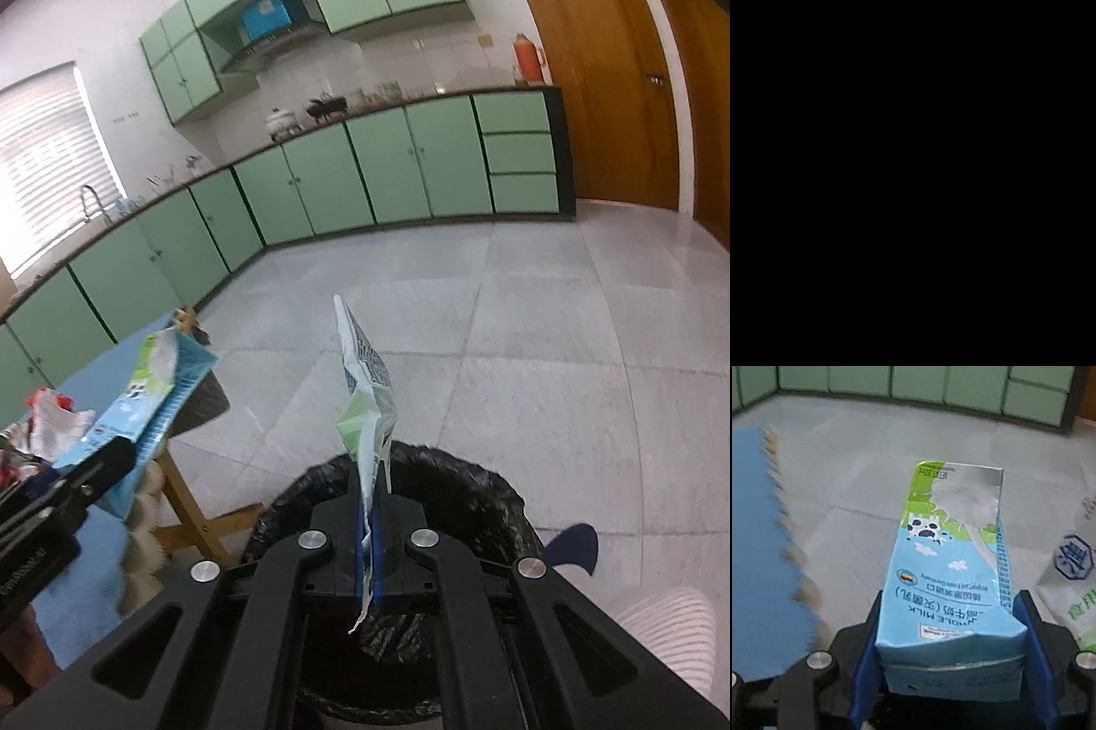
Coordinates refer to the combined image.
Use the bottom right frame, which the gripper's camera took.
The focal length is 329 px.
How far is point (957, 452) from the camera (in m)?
1.549
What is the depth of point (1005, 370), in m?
1.778
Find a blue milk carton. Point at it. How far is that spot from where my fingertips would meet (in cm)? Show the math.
Where the fingertips would meet: at (955, 606), depth ≈ 13.1 cm
Blue milk carton: at (953, 592), depth ≈ 11.3 cm
Ahead = object depth - fingertip depth = 11.3 - 13.1 = -1.8 cm
Right of the fingertips ≈ -0.1 cm
Down from the fingertips ≈ -1.0 cm
Total distance = √(ahead² + right² + down²) = √((-1.8)² + (-0.1)² + (-1.0)²) = 2.1 cm
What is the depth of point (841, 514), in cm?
106.4
